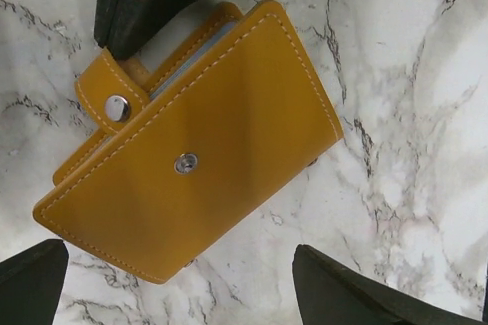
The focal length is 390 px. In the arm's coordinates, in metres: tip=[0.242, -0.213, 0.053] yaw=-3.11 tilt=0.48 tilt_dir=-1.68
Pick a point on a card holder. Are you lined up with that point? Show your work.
Card holder: pixel (190, 142)
Spot straight below the gripper: (175, 243)
Error right in the picture ≈ 0.005 m
Error up in the picture ≈ 0.044 m
Picture right, in the arm's axes = (cos(yaw), sin(yaw)) = (cos(-3.11), sin(-3.11)) = (-1.000, -0.032)
Picture up, in the arm's axes = (-sin(yaw), cos(yaw)) = (0.032, -1.000)
Move = error right × picture right + error up × picture up = 0.005 × (-1.000, -0.032) + 0.044 × (0.032, -1.000) = (-0.004, -0.044) m
Target = tip + move = (0.242, -0.213) + (-0.004, -0.044) = (0.238, -0.257) m
Distance to move = √((-0.004)² + (-0.044)²) = 0.044 m
Lined up (within 0.02 m)? 0.044 ≥ 0.02, so no
